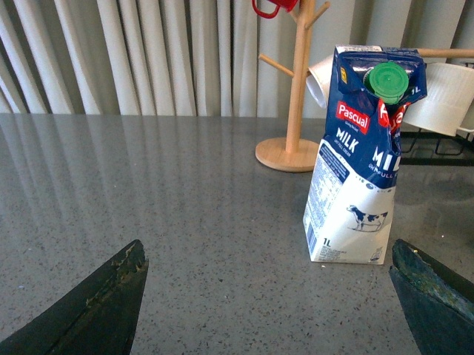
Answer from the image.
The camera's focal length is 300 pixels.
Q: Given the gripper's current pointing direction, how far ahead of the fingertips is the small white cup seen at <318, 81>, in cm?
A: 36.9 cm
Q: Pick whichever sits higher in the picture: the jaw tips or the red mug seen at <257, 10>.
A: The red mug seen at <257, 10>
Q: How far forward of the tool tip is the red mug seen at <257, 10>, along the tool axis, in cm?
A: 40.6 cm
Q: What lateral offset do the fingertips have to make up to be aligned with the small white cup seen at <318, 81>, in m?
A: Right by 0.111 m
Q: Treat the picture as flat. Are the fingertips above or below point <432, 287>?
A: Above
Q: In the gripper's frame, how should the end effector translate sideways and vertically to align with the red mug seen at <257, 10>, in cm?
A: Right by 2.1 cm / up by 7.2 cm
